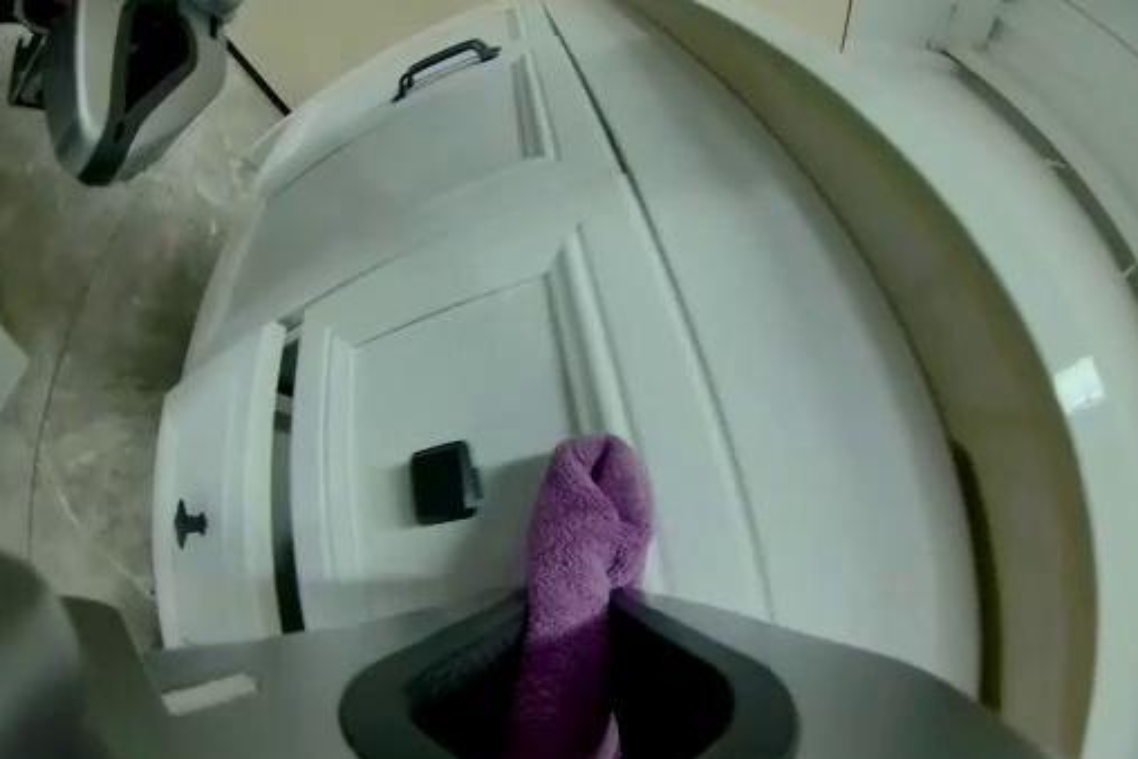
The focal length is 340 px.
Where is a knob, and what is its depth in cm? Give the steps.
Location: (444, 480)
Opposite edges: (436, 446), (452, 523)
Span in pixels = √((452 - 436)² + (523 - 446)²) = 79 px
True span ≈ 3.0 cm
Depth = focal length × true span / span in pixels = 340 × 3.0 / 79 = 12.9 cm
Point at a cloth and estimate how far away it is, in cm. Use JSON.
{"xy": [574, 641], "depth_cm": 8.4}
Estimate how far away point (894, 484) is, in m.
0.103
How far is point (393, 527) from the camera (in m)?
0.141
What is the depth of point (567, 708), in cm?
7.2
